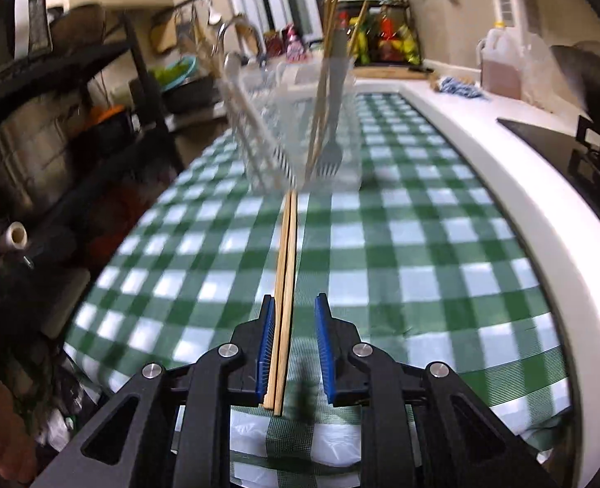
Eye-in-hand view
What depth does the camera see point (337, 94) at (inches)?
~8.6 in
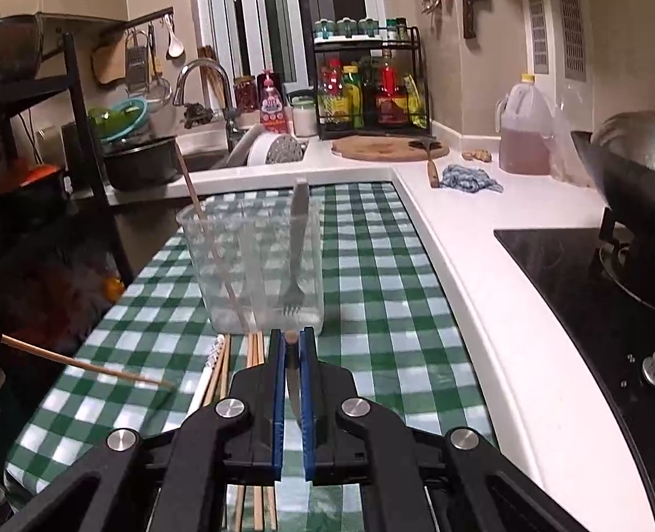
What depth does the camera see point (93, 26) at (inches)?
~37.2 in
